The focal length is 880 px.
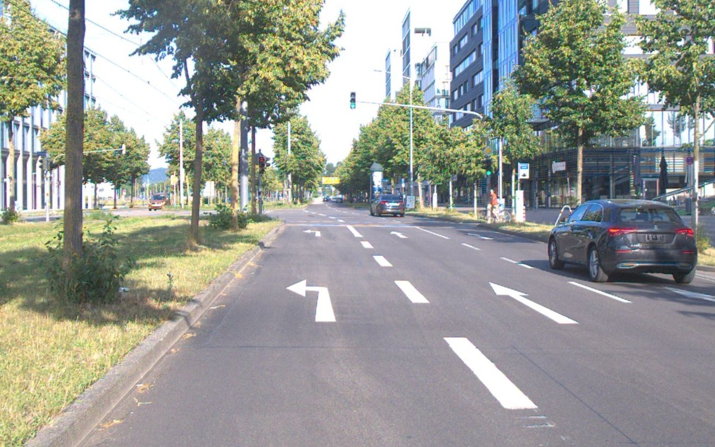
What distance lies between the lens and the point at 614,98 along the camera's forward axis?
95.6 feet

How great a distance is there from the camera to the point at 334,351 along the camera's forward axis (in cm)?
852

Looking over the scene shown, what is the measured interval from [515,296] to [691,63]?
10.3m

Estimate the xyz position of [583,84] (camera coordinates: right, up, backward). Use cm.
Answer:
(765, 450, -2976)

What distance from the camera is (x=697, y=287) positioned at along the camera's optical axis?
1501 centimetres

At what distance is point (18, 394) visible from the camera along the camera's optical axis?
19.2 feet

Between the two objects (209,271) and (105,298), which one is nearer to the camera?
(105,298)

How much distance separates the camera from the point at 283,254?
21.5 metres

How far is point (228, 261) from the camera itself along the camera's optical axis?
1605cm

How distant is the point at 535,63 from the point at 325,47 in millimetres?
7372

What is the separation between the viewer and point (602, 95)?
29121mm

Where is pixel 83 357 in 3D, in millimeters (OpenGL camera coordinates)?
(-2261, -1056, -7236)

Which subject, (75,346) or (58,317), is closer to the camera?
(75,346)

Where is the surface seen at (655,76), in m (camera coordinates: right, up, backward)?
(6.60, 3.11, -19.51)

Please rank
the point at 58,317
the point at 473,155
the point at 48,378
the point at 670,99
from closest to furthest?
1. the point at 48,378
2. the point at 58,317
3. the point at 670,99
4. the point at 473,155

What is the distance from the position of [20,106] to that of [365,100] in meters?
16.4

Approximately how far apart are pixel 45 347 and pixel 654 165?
243 ft

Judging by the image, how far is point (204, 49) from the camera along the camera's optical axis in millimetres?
18053

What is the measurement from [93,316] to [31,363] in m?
2.36

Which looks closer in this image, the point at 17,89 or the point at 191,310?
the point at 191,310

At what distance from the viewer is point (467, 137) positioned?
164ft

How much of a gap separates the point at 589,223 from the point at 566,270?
6.10 ft

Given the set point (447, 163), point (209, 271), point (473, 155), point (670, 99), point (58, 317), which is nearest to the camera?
point (58, 317)
